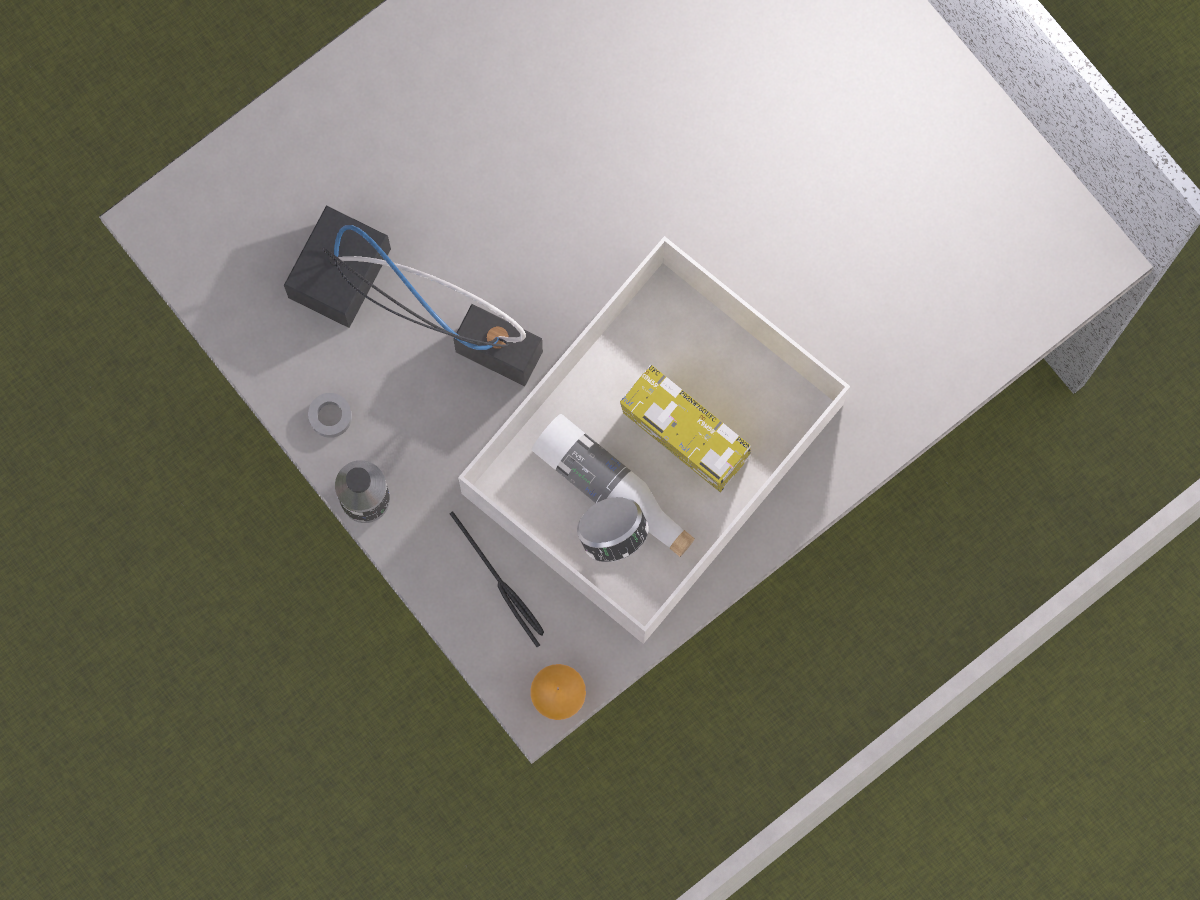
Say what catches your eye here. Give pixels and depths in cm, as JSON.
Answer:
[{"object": "box", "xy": [685, 428], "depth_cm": 427.5}]

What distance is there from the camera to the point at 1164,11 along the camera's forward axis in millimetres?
5306

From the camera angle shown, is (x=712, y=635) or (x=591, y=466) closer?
(x=591, y=466)

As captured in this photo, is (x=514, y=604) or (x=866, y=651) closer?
(x=514, y=604)

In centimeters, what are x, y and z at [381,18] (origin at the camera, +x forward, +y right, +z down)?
(448.2, -28.5, -56.3)

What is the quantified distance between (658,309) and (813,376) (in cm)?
22.2

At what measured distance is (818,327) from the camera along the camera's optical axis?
4410mm

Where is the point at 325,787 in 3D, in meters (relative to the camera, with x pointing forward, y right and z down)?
(5.082, -0.406, 0.499)

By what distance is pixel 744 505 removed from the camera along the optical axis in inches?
171.84

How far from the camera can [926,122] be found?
14.633ft

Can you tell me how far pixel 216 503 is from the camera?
5.16 metres

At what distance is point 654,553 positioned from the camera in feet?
14.28

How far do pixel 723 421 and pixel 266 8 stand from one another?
51.39 inches

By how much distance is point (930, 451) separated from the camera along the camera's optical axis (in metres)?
5.18

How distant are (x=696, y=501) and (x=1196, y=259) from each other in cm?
122.5

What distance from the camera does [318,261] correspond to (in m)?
4.34

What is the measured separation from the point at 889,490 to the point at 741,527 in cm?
84.5
